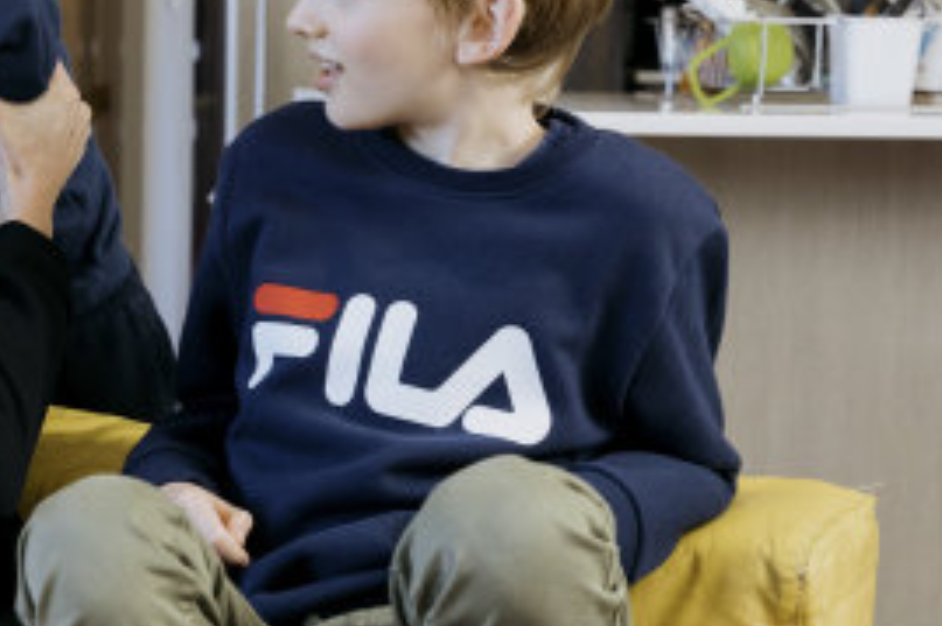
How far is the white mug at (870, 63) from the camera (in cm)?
244.3
